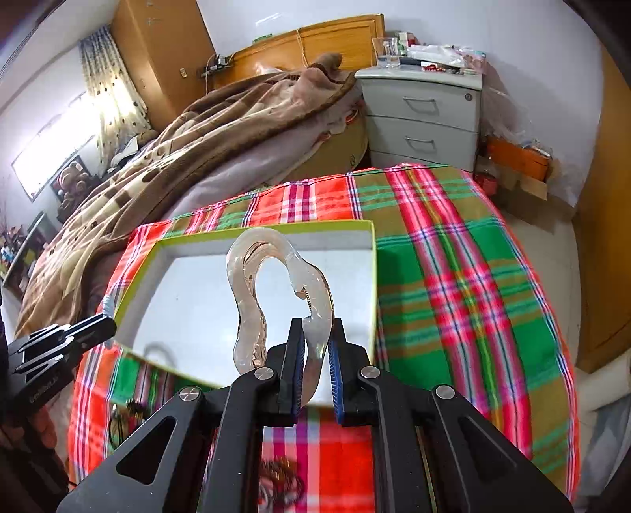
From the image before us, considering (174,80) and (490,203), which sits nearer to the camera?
(490,203)

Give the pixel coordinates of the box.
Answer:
[373,276]

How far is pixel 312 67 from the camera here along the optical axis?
0.64m

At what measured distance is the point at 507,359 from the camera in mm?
130

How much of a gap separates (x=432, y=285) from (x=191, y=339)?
8.89 inches

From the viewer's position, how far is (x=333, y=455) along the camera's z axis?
0.13 metres

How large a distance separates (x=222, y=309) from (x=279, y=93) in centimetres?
95.2

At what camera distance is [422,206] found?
0.24m

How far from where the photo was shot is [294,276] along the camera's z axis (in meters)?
0.12

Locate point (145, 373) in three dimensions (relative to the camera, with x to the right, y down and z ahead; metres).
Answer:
(-0.179, 0.115, 0.193)

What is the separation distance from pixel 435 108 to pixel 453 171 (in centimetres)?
46.0

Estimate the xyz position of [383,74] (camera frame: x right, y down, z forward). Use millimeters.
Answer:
(209, -574, 543)

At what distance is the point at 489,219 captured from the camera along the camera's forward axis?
8.26 inches

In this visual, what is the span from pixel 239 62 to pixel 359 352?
1.90m

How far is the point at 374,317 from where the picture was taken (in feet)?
0.49

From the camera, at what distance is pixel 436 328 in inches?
6.48

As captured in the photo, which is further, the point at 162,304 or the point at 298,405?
the point at 162,304

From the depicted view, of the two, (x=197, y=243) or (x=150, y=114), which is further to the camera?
(x=150, y=114)
